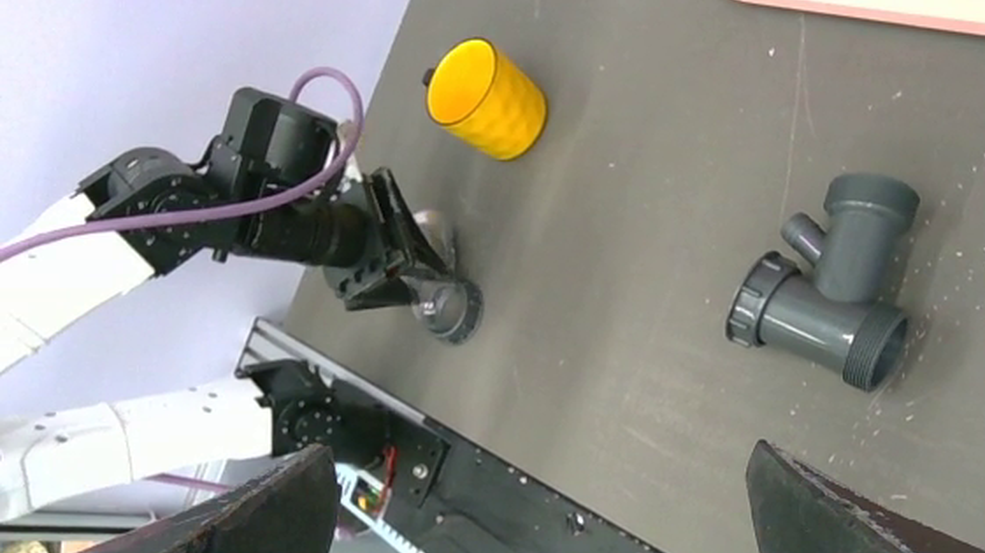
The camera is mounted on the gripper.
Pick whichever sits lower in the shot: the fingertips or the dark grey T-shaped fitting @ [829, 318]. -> the fingertips
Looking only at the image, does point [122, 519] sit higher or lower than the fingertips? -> lower
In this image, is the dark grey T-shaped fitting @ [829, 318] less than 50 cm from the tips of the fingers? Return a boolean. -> true
